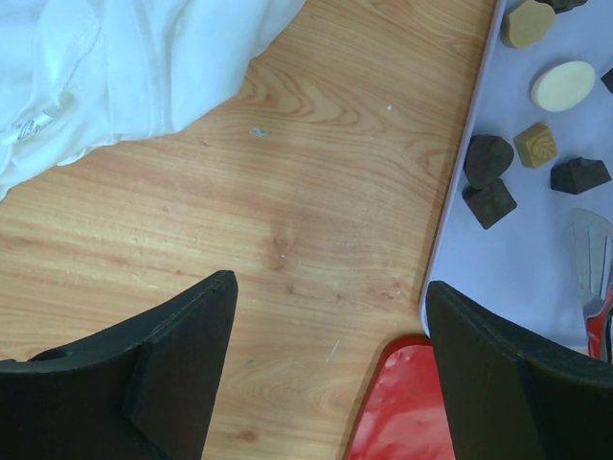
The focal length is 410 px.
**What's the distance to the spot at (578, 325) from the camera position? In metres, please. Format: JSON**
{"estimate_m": 0.335}

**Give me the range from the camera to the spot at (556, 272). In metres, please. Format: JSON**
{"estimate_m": 0.313}

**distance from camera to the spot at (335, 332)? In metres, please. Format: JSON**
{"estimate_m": 0.314}

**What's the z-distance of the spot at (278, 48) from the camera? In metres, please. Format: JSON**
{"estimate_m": 0.236}

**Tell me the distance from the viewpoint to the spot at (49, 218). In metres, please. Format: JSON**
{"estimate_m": 0.260}

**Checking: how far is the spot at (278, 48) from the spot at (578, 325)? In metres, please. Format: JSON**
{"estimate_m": 0.323}

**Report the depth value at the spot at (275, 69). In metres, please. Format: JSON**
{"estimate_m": 0.241}

